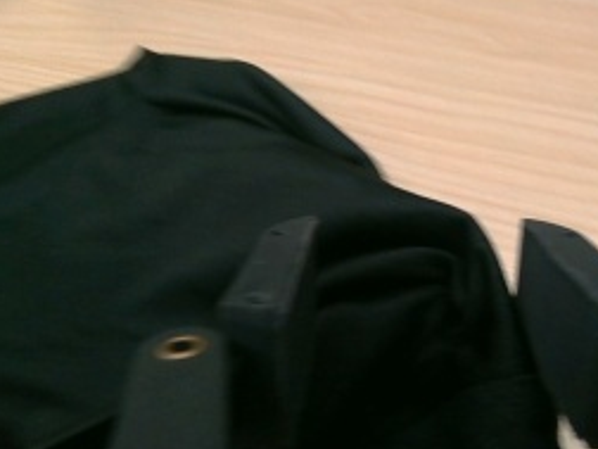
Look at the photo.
The cloth near column 395, row 286 or the surface at column 46, row 295: which one is farther away from the camera?
the surface at column 46, row 295
The surface at column 485, row 217 or the surface at column 39, row 222: which one is farther away from the camera?
the surface at column 39, row 222
The surface at column 551, row 357 or the surface at column 437, row 219: which one is farther away from the camera?
the surface at column 437, row 219
The surface at column 447, row 79 or the surface at column 323, row 29: which one is farther away from the camera?
the surface at column 323, row 29
How much is the distance from the cloth near column 395, row 286 to the surface at column 437, row 219?
0.030 m
Taking depth into account, what's the distance between the surface at column 485, row 217 and the surface at column 323, row 29?
0.165 m
